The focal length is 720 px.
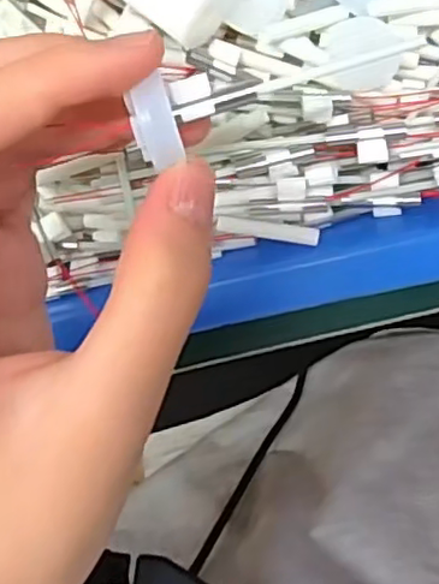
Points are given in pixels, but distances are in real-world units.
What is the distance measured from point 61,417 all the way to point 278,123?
111mm

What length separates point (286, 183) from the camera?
207 millimetres

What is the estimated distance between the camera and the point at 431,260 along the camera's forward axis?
20.7cm

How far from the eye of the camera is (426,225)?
0.21 meters

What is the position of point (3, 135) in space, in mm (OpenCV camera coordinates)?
(-38, -28, 129)

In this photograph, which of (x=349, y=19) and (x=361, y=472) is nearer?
(x=349, y=19)

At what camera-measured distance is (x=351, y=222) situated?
217 millimetres

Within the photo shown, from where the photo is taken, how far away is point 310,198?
0.687ft

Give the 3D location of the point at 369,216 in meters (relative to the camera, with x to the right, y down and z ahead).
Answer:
(0.045, -0.023, 0.215)

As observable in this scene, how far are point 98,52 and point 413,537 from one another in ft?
0.87

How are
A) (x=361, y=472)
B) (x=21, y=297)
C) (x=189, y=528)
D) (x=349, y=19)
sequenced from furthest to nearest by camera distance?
1. (x=189, y=528)
2. (x=361, y=472)
3. (x=349, y=19)
4. (x=21, y=297)

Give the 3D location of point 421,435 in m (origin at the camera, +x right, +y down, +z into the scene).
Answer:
(0.104, 0.073, 0.379)

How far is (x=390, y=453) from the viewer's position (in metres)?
0.37

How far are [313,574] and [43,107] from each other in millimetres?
239

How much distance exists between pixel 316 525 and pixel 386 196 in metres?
0.18

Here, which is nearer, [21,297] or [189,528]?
[21,297]

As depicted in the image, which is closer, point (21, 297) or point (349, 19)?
point (21, 297)

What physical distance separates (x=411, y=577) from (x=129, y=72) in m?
0.25

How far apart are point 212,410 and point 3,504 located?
0.37 metres

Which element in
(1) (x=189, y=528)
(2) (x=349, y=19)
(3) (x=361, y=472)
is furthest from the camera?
(1) (x=189, y=528)

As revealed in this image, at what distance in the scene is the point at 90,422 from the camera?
14.1 centimetres

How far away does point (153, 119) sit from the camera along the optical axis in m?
0.14

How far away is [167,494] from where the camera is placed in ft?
1.49
